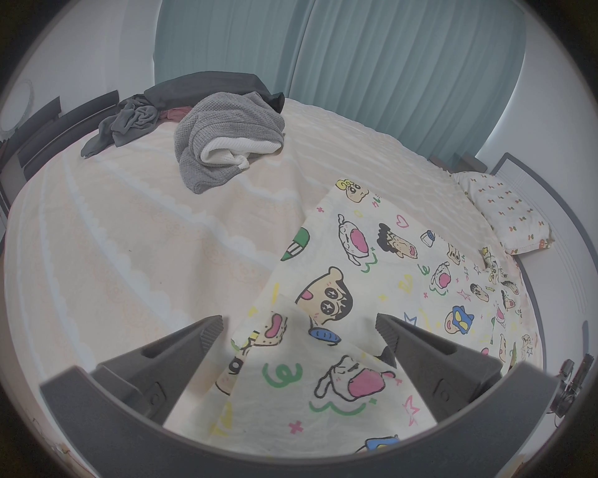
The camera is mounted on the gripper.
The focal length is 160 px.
(1) Tell me the distance from the viewpoint to point 211,295. Reply in plain English.
Solution: The z-distance from the camera to point 211,295 is 0.101m.
(2) So how far away from us is point 422,114 in this picture? Reply in plain English.
Solution: The distance between the lens and point 422,114 is 0.845m.
(3) depth of point 430,210
Reply in plain English.
Solution: The camera sees point 430,210 at a depth of 0.282m.
(4) What's the straight distance from point 422,114 over to point 285,120? Reply in plain English.
Solution: The vector from point 422,114 to point 285,120 has a length of 1.242m.
(5) From the viewpoint of this shot, is point 336,116 under 0.4m away?
Solution: No.
(6) Depth to point 204,294, please. Reply in plain English.
Solution: The estimated depth of point 204,294 from the camera is 0.099m.
(7) Where along the depth axis is point 285,120, counting from the camera? Reply in plain English.
Solution: Point 285,120 has a depth from the camera of 0.426m.
(8) Compute the depth of point 417,290 in camera coordinates. Reply in plain English.
Solution: The camera is separated from point 417,290 by 0.142m.
